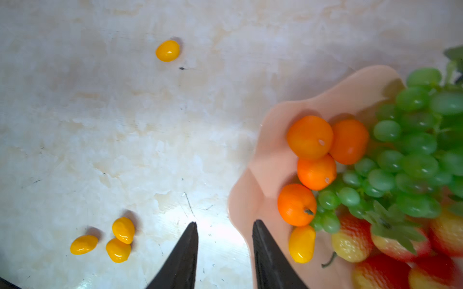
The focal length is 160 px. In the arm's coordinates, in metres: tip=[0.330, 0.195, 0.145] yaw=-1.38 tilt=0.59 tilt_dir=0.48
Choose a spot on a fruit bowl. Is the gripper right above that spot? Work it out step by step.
Fruit bowl: at (373, 84)
Spot straight below the gripper: (240, 198)
Error right in the picture ≈ 0.126 m
Error up in the picture ≈ 0.105 m
Picture right, in the arm's axes = (cos(yaw), sin(yaw)) = (cos(-1.38), sin(-1.38)) = (0.190, -0.982)
Picture up, in the arm's axes = (-sin(yaw), cos(yaw)) = (0.982, 0.190)
Move = error right × picture right + error up × picture up = 0.126 × (0.190, -0.982) + 0.105 × (0.982, 0.190) = (0.127, -0.104) m
Goal = tip + move = (0.330, 0.195) + (0.127, -0.104) = (0.457, 0.091) m
Distance to move = √(0.127² + (-0.104)²) = 0.164 m
Lined up (within 0.02 m)? 0.164 ≥ 0.02, so no
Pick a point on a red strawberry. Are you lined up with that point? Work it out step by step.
Red strawberry: at (380, 273)
Spot straight below the gripper: (240, 198)
Error right in the picture ≈ 0.133 m
Error up in the picture ≈ -0.063 m
Picture right, in the arm's axes = (cos(yaw), sin(yaw)) = (cos(-1.38), sin(-1.38)) = (0.190, -0.982)
Picture up, in the arm's axes = (-sin(yaw), cos(yaw)) = (0.982, 0.190)
Move = error right × picture right + error up × picture up = 0.133 × (0.190, -0.982) + (-0.063) × (0.982, 0.190) = (-0.037, -0.143) m
Goal = tip + move = (0.330, 0.195) + (-0.037, -0.143) = (0.293, 0.052) m
Distance to move = √((-0.037)² + (-0.143)²) = 0.148 m
Lined up (within 0.02 m)? 0.148 ≥ 0.02, so no
